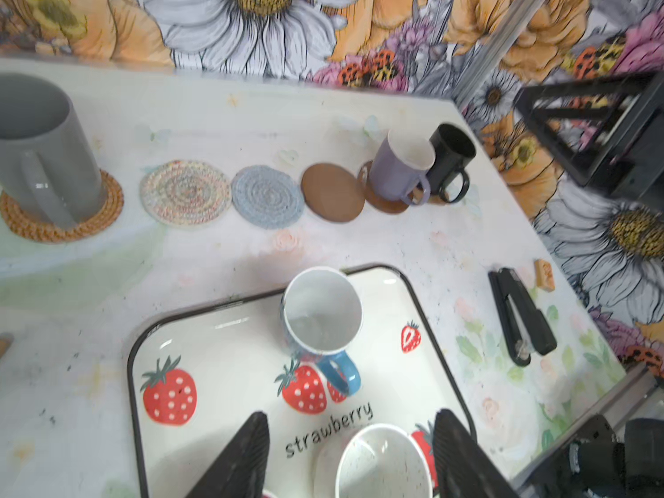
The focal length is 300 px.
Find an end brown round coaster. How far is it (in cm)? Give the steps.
Pixel: (332, 190)
Edge pixels: (303, 172), (360, 212)
Size in pixels = √((360 - 303)² + (212 - 172)²) = 70 px
Real size ≈ 11.0 cm
Distance = focal length · real size / size in pixels = 300 · 11.0 / 70 = 47.1 cm
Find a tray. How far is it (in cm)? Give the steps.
Pixel: (228, 337)
Edge pixels: (136, 453), (451, 374)
Size in pixels = √((451 - 136)² + (453 - 374)²) = 325 px
Real size ≈ 36.4 cm
Distance = focal length · real size / size in pixels = 300 · 36.4 / 325 = 33.6 cm
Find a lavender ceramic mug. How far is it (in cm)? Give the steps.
Pixel: (392, 175)
Edge pixels: (373, 161), (426, 173)
Size in pixels = √((426 - 373)² + (173 - 161)²) = 54 px
Real size ≈ 9.0 cm
Distance = focal length · real size / size in pixels = 300 · 9.0 / 54 = 50.0 cm
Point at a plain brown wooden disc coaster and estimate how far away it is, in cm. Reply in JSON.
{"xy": [392, 207], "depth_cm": 53.6}
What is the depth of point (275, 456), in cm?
31.1
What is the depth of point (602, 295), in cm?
65.6
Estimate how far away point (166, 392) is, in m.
0.300
